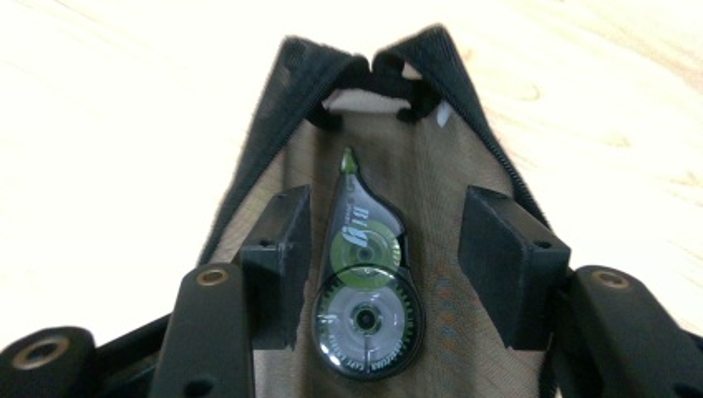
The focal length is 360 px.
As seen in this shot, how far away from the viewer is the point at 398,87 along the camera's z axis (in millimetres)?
165

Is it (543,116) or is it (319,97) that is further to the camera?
(543,116)

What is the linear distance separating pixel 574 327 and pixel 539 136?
5.74 inches

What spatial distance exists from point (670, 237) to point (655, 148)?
46mm

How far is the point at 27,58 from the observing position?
0.20 meters

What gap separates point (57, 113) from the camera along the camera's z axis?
0.641 feet

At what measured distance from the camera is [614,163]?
18.1 centimetres

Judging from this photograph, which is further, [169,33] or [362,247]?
[169,33]

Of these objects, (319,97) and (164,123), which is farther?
(164,123)

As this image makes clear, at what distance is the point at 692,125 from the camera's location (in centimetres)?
18.6

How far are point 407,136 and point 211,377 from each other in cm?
15.8

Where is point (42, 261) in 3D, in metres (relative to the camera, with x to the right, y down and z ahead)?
(-0.151, 0.031, 0.175)

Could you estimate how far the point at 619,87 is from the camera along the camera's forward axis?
0.19 metres

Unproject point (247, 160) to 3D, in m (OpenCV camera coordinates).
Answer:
(-0.031, -0.011, 0.107)

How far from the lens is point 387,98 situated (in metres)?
0.18

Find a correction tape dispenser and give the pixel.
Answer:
(362, 287)

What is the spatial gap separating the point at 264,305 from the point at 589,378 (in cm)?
6.0

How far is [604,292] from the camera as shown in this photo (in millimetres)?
62
